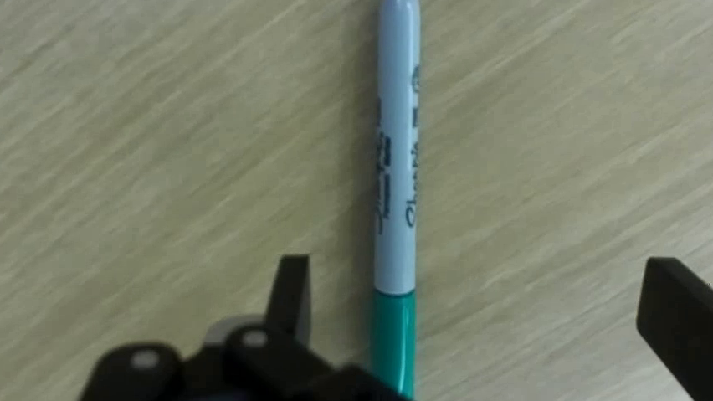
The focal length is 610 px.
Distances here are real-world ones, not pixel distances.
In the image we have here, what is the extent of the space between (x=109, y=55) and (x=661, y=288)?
0.15 metres

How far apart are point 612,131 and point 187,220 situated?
0.404 ft

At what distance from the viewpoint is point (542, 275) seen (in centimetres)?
18.8

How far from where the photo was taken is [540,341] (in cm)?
19.5

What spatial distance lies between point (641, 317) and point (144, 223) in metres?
0.14

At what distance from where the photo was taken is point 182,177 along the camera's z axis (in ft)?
0.55

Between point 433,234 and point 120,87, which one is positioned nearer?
point 120,87

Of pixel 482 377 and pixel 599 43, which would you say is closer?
pixel 599 43

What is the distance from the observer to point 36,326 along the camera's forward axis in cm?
17.8

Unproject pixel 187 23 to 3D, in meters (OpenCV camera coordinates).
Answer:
(-0.043, -0.045, 0.157)

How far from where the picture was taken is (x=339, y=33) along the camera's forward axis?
161 millimetres

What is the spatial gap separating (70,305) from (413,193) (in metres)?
0.10

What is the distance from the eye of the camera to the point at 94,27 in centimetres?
15.5

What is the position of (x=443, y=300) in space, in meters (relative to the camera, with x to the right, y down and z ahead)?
(0.026, 0.031, 0.187)

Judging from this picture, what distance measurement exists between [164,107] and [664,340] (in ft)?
0.45

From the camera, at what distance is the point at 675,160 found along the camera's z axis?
180 millimetres

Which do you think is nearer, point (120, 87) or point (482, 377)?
point (120, 87)

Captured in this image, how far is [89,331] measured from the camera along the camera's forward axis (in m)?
0.18

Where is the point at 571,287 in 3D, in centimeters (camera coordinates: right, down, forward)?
(6.7, 2.7, 19.0)

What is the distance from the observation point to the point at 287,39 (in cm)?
16.0

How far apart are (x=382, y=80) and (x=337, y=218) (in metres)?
0.04
